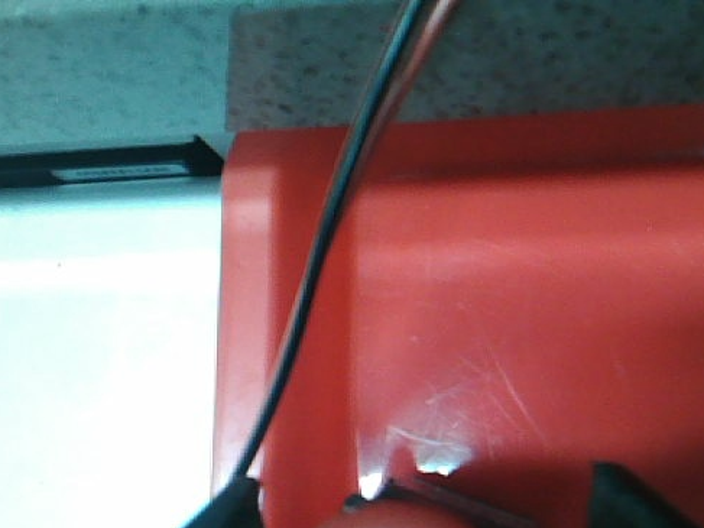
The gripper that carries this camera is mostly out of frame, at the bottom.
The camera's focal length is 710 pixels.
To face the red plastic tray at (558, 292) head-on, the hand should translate 0.031 m right and 0.018 m up.
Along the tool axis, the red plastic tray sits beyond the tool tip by 0.069 m.
